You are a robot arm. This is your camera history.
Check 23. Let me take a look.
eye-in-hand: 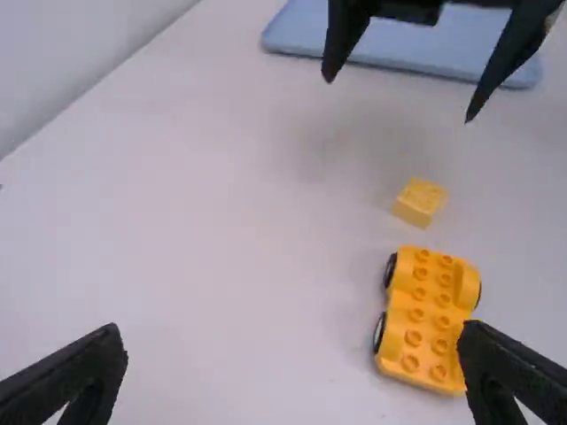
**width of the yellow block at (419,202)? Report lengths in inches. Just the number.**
1.3

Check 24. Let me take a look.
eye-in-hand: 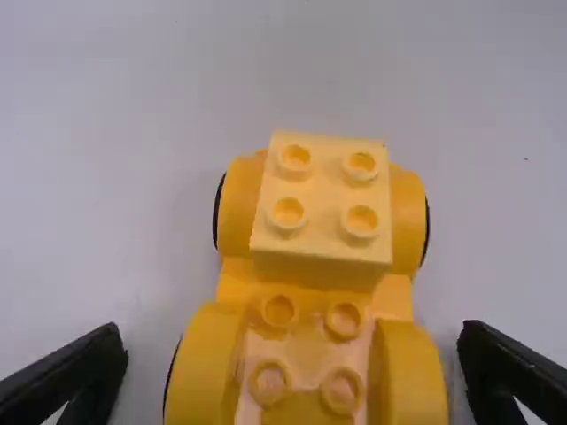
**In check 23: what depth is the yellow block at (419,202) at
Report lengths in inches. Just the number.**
11.4

